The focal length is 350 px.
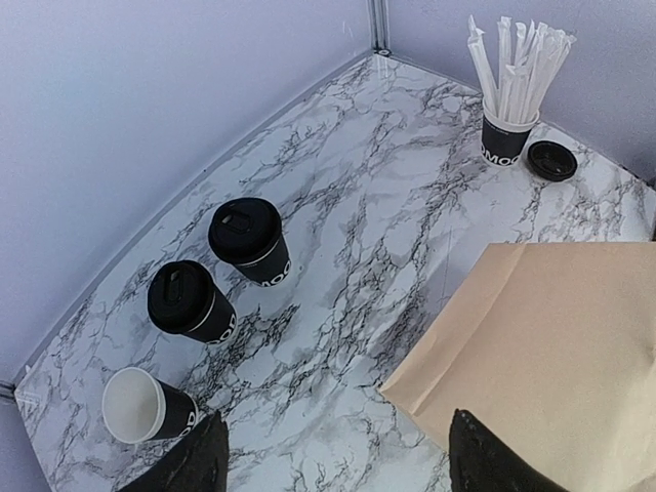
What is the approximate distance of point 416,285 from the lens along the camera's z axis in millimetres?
445

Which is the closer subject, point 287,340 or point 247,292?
point 287,340

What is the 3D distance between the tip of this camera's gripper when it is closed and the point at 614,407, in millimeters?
193

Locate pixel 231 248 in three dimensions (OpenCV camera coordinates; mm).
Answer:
(-114, -5, 372)

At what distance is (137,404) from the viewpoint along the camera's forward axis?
0.320 meters

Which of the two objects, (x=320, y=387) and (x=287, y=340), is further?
(x=287, y=340)

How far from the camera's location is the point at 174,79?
0.485 meters

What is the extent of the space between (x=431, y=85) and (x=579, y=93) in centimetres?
31.2

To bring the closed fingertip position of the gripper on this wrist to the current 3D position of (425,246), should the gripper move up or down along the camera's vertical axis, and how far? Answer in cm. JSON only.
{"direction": "up", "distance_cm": 6.2}

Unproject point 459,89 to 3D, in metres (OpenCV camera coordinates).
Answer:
(0.258, -0.337, 0.629)

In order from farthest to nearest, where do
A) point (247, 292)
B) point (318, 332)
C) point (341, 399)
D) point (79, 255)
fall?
1. point (79, 255)
2. point (247, 292)
3. point (318, 332)
4. point (341, 399)

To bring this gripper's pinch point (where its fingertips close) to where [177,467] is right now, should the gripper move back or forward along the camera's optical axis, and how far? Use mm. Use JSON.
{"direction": "back", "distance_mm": 30}

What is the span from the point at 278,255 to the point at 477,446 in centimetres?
36.3

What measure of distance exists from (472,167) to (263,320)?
1.315 feet

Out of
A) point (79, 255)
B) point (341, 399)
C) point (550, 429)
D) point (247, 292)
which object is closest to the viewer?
point (550, 429)

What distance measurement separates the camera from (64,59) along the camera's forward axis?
32.8cm

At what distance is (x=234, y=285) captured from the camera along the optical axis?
48.9cm

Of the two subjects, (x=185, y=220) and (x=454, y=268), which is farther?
(x=185, y=220)

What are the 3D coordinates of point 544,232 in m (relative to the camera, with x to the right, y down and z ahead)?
(0.312, -0.031, 0.450)

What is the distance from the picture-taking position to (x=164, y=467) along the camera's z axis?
0.202ft

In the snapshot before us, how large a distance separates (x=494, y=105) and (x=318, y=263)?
1.131 feet

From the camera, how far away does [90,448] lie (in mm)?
389

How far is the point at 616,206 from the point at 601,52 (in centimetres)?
28.1

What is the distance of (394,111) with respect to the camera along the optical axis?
2.032ft

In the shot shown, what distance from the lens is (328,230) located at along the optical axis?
50.9cm

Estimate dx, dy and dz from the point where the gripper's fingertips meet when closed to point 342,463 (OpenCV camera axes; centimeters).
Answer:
(0.9, 19.1, 25.8)

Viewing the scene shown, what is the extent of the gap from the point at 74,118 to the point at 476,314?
1.939 feet
